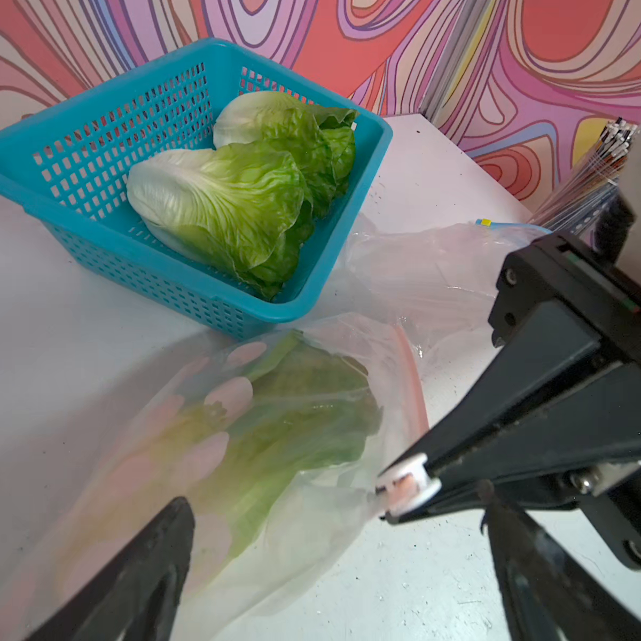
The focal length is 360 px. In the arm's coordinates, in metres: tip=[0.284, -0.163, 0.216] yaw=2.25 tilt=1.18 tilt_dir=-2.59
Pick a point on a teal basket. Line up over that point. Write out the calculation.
Teal basket: at (7, 166)
Where the gripper would land: (251, 588)
Error right in the picture ~ -0.226 m
Error up in the picture ~ 0.228 m
Picture right, in the arm's axes = (cos(yaw), sin(yaw)) = (cos(2.25), sin(2.25)) = (-0.628, 0.778)
Picture up, in the arm's axes = (-sin(yaw), cos(yaw)) = (-0.778, -0.628)
Move = error right * picture right + error up * picture up = -0.226 * (-0.628, 0.778) + 0.228 * (-0.778, -0.628) = (-0.035, -0.319) m
Goal = tip + move = (0.284, -0.163) + (-0.035, -0.319) = (0.249, -0.482) m
Distance to move = sqrt((-0.035)**2 + (-0.319)**2) = 0.321 m
Lined up before the move (within 0.02 m)? 0.321 >= 0.02, so no
